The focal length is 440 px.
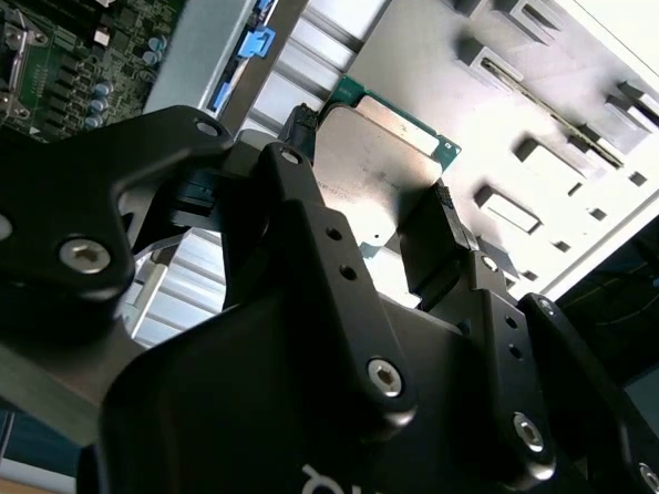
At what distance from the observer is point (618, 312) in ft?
5.00

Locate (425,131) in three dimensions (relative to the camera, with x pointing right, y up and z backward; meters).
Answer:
(0.032, 0.038, -0.143)

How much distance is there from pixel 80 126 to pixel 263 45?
0.651ft

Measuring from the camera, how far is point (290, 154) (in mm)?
119

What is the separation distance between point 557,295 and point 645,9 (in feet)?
0.82

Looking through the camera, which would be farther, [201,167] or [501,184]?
[501,184]

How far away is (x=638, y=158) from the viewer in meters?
0.34

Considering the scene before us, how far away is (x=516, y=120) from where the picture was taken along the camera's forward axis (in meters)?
0.32

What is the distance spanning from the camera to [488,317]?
99mm

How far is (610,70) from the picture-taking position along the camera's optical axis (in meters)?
0.30

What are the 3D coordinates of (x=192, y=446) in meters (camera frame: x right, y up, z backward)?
(-0.017, -0.025, -0.055)

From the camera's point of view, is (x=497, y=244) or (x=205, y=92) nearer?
(x=205, y=92)

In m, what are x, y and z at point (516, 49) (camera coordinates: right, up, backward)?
(0.127, 0.134, -0.293)

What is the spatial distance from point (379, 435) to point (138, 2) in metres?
0.30

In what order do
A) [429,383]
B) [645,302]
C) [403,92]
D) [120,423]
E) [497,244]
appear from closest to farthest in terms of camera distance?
[120,423] < [429,383] < [403,92] < [497,244] < [645,302]

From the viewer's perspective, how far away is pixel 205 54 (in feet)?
0.47

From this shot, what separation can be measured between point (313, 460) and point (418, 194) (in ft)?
0.36

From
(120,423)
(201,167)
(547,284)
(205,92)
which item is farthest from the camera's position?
(547,284)

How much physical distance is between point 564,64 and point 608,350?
1660mm

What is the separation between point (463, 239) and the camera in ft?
0.44

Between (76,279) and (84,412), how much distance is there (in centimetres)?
1.9

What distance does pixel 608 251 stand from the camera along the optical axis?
39.7cm

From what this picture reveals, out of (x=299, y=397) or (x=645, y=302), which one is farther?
(x=645, y=302)
